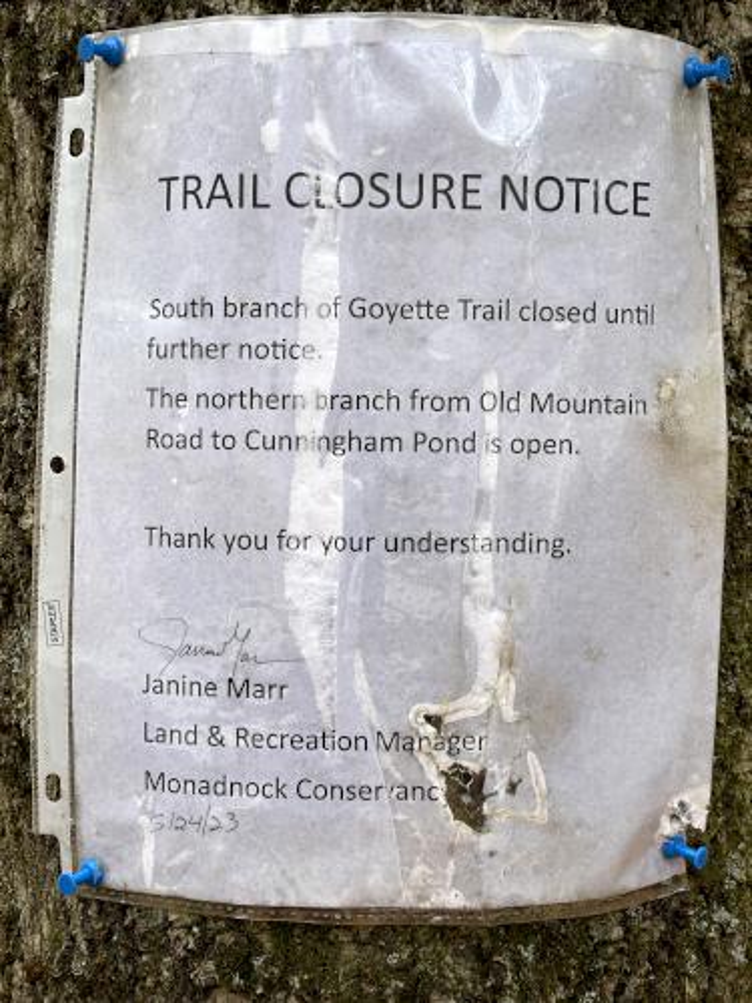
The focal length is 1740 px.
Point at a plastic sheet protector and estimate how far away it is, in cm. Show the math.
Pixel: (380, 466)
Opposite edges: (363, 915), (396, 17)
Apparent size = √((396 − 363)² + (915 − 17)²) = 899 px
True size ≈ 28.5 cm
Distance from the camera = focal length × true size / apparent size = 1740 × 28.5 / 899 = 55.2 cm
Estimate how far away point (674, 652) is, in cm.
56.2
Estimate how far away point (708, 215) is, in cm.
56.2
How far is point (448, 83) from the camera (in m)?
0.546
